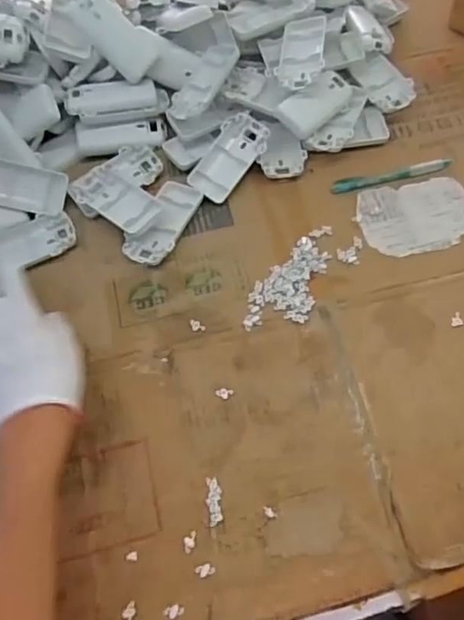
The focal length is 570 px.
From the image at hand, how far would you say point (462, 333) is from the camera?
1.642 ft

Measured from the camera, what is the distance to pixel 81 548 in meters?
0.461

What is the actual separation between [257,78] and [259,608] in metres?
0.501

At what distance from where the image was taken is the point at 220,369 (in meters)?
0.509

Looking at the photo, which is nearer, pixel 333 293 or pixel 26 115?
pixel 333 293

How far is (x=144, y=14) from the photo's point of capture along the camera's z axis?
636 mm

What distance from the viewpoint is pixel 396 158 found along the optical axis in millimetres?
590

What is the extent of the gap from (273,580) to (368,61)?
0.530 meters

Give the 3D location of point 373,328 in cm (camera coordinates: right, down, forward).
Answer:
(12.9, 1.7, 51.2)

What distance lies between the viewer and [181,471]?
479mm

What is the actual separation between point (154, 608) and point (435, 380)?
288 mm

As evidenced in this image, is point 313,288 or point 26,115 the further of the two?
point 26,115

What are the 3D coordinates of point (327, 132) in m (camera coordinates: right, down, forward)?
(0.101, -0.188, 0.594)

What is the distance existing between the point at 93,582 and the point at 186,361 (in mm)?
184

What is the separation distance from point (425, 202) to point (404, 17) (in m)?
0.281

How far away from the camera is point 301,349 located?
510 millimetres

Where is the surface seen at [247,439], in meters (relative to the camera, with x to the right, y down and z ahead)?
(0.014, 0.108, 0.484)

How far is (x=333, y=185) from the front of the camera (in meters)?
0.578

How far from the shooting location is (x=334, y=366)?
0.501 meters

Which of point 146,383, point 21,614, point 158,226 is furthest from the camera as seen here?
point 158,226

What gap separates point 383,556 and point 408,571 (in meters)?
0.021

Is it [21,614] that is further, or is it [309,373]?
[309,373]

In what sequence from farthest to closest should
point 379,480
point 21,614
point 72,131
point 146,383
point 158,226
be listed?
point 72,131 > point 158,226 > point 146,383 > point 379,480 > point 21,614
